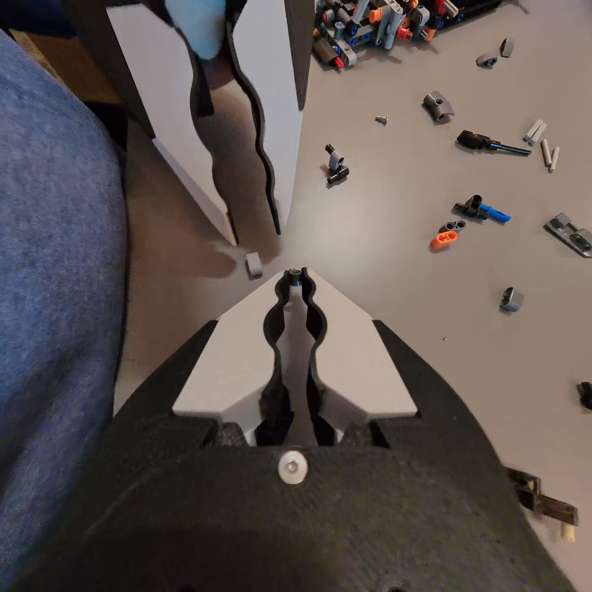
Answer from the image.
depth of the point at 513,379 (cm) ... 16
far object the point at 160,429 vs the point at 339,224 ... point at 339,224
the point at 98,308 compared to the point at 519,75, nearer ... point at 98,308
point-to-point distance the point at 519,75–the point at 513,379 (cm) ... 27
depth to the point at 360,152 (cm) ... 20
the point at 160,429–the point at 339,224 distance (cm) ... 16
